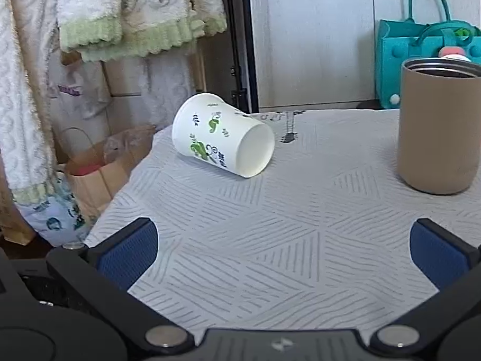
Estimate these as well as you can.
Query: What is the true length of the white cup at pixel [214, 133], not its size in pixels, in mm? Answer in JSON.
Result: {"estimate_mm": 100}
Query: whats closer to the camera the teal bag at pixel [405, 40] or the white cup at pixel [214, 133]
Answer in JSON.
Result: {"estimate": "white cup"}
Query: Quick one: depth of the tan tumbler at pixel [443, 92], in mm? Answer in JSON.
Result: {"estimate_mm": 278}
